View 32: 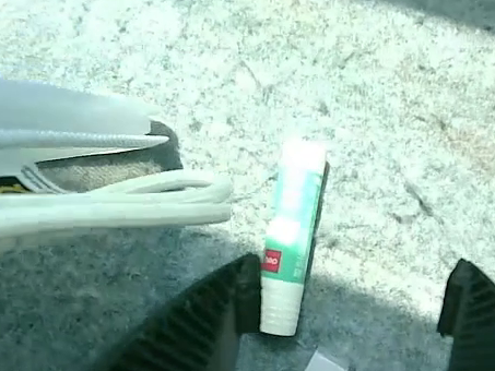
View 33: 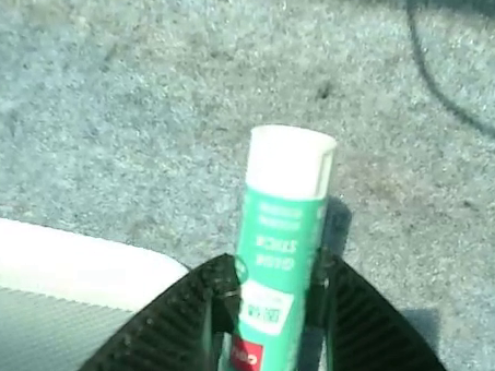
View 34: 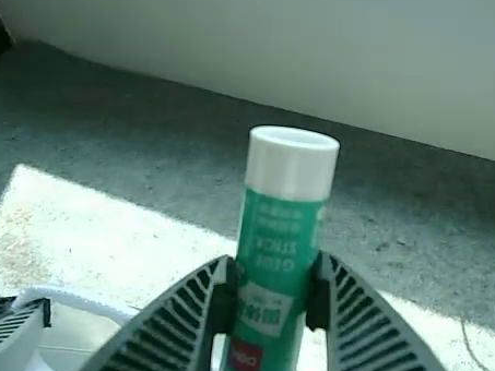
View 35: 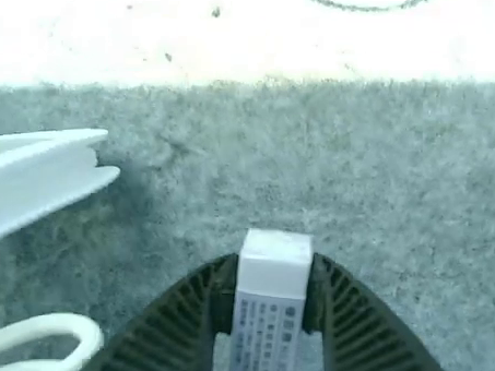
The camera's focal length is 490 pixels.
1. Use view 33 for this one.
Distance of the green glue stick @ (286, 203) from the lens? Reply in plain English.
Maybe 11 centimeters.
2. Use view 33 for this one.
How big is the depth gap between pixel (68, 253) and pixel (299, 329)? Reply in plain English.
Just about 6 centimeters.
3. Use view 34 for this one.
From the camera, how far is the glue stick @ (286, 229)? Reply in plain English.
The depth is 12 centimeters.
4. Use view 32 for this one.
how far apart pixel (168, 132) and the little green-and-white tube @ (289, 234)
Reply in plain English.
It's about 8 centimeters.
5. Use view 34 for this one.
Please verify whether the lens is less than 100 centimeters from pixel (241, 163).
yes
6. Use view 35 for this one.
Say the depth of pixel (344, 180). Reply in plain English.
19 centimeters.
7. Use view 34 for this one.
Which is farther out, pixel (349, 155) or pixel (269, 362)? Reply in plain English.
Pixel (349, 155) is the farther one.
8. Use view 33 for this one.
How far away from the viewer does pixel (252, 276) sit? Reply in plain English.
12 centimeters or so.
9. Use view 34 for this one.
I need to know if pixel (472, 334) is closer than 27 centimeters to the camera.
no
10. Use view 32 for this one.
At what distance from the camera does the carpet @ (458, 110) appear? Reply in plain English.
Roughly 22 centimeters.
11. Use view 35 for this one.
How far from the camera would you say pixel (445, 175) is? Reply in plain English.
I'd estimate 18 centimeters.
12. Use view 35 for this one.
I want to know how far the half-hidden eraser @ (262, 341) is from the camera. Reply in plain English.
The half-hidden eraser @ (262, 341) sits about 12 centimeters away.
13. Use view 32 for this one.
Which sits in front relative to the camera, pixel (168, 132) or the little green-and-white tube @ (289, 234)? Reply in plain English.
The little green-and-white tube @ (289, 234) is nearer the lens.
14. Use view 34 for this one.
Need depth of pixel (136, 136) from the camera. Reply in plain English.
Somewhere near 58 centimeters.
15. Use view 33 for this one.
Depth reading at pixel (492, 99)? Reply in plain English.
Its depth is about 16 centimeters.
